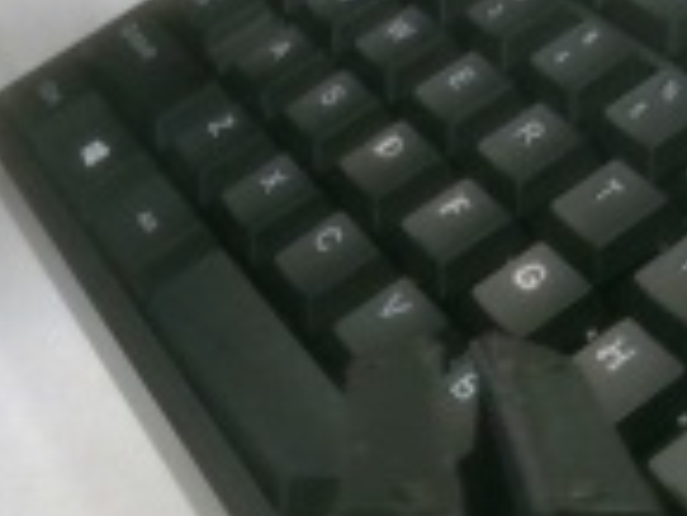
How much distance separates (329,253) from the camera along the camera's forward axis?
167mm

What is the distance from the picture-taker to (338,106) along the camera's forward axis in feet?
0.61

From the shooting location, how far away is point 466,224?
16.3cm

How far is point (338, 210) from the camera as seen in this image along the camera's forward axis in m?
0.18

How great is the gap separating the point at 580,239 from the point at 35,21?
0.16 meters

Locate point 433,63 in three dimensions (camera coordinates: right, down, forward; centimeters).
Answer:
(1.7, -3.5, 19.1)

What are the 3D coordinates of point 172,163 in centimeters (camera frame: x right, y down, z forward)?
(-3.1, -1.7, 19.4)

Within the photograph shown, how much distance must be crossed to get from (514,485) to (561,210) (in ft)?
0.29

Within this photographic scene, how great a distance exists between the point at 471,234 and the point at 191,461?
60mm

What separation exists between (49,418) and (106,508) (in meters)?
0.02

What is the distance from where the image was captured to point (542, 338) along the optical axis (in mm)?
148

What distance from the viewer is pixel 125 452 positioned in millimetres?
174

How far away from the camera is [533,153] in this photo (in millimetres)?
169

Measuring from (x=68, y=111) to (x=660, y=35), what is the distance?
11.3cm

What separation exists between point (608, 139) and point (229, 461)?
0.262 feet

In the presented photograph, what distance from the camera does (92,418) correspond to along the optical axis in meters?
0.18

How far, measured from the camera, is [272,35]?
0.21 m

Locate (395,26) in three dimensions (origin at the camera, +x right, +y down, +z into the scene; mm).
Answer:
(10, -43, 196)
